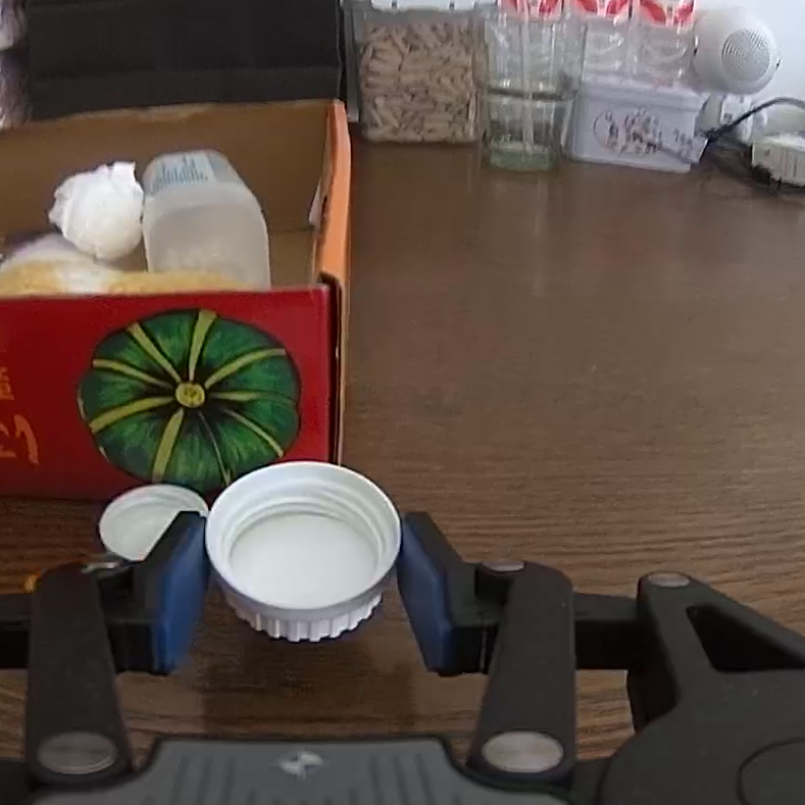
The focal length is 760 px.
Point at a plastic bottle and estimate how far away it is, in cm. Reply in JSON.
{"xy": [202, 218], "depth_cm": 25.4}
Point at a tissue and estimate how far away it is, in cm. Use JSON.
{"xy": [95, 205], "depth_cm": 26.3}
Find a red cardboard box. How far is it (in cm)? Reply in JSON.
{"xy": [55, 394], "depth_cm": 19.5}
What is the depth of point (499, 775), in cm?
5.4
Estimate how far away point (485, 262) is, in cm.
36.8
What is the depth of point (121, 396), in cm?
19.4
